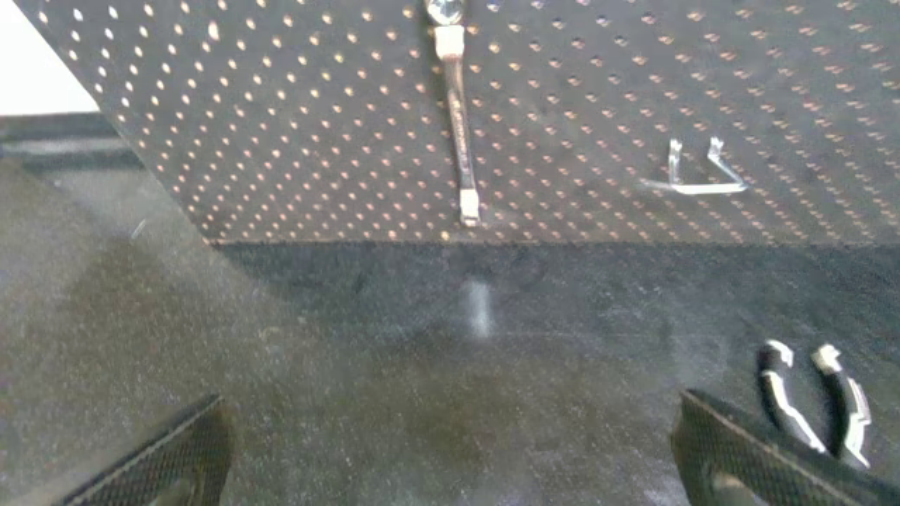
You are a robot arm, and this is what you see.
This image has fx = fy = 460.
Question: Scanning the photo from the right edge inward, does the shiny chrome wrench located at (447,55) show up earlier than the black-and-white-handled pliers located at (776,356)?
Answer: no

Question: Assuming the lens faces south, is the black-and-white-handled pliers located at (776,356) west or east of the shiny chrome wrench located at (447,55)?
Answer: west

